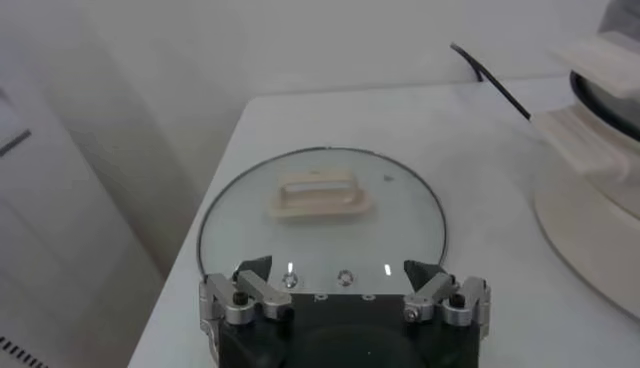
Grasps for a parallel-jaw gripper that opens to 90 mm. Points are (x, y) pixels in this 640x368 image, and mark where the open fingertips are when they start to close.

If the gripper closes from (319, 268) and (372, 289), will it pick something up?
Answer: Yes

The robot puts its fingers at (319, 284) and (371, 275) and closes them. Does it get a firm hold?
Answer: Yes

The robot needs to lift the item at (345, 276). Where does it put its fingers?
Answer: [[325, 278], [365, 277]]

